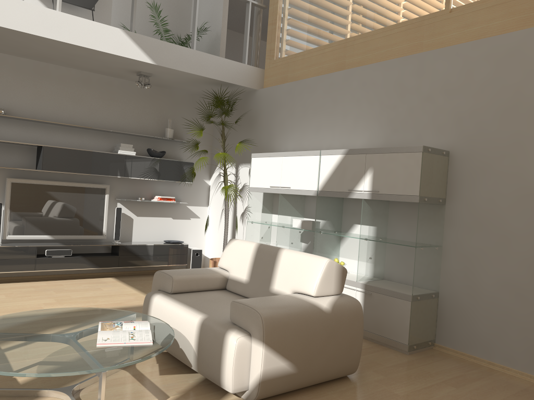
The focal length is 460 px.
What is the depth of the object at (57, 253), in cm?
571.3
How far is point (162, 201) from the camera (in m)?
6.657
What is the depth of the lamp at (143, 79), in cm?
592.8
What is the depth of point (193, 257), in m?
6.882
